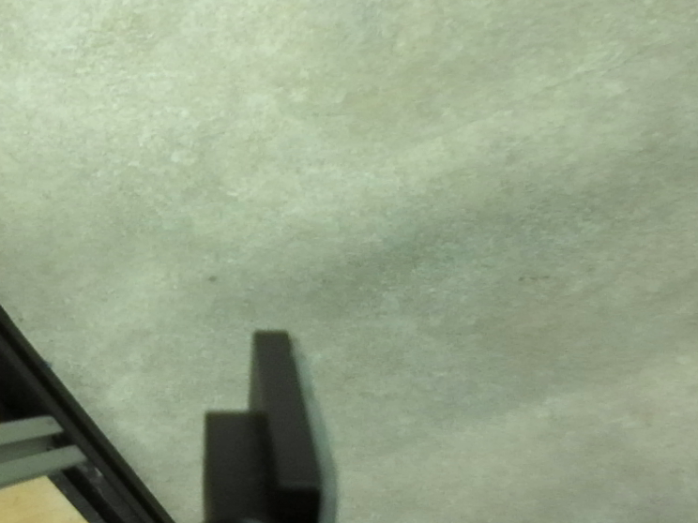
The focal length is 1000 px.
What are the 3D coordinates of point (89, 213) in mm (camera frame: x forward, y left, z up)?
(313, 82, 16)

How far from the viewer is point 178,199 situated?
316 millimetres

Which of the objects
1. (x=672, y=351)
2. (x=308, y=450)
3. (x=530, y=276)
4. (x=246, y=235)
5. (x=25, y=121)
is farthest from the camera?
(x=672, y=351)

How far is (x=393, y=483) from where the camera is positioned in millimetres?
414

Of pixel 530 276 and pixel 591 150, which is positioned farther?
pixel 530 276

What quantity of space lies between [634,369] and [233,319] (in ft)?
0.494

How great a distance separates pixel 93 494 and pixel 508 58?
210 millimetres

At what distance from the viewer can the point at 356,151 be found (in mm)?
316

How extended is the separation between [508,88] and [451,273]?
0.068 m

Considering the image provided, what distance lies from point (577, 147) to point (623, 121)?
14 mm

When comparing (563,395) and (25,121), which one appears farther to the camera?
(563,395)

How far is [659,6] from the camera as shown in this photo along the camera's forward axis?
1.001 feet

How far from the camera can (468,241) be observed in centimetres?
34.4

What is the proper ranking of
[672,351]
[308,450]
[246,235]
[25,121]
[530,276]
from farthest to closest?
[672,351] > [530,276] > [246,235] > [25,121] > [308,450]

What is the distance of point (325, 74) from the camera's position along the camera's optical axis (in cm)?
29.9

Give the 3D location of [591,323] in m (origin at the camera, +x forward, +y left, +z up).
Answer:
(0.375, -0.083, -0.023)

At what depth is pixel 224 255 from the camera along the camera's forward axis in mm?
331

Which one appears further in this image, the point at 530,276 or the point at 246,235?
the point at 530,276

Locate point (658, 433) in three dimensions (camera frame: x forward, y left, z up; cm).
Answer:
(41.6, -11.7, -6.8)

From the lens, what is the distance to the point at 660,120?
0.328 m

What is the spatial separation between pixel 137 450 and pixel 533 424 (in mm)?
153

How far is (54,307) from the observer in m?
0.334

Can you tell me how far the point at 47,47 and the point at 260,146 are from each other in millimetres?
70
